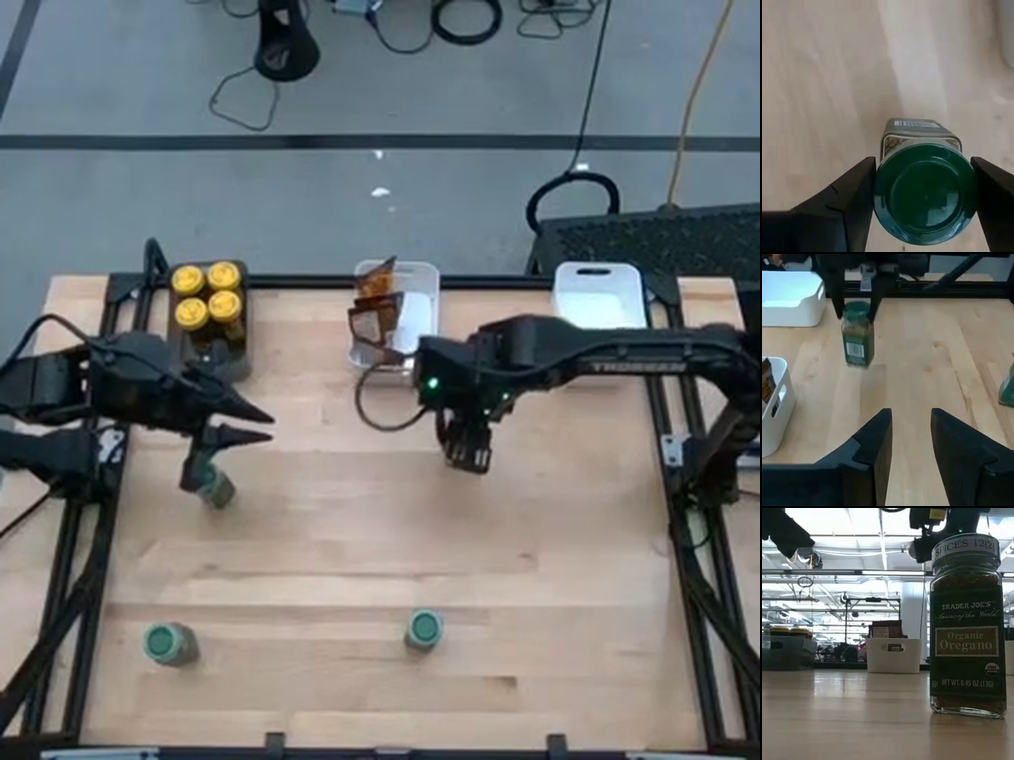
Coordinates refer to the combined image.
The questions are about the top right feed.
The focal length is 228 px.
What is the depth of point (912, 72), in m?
0.236
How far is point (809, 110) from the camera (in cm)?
23.7
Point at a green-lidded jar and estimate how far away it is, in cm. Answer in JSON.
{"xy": [924, 192], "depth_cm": 8.9}
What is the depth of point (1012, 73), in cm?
24.0
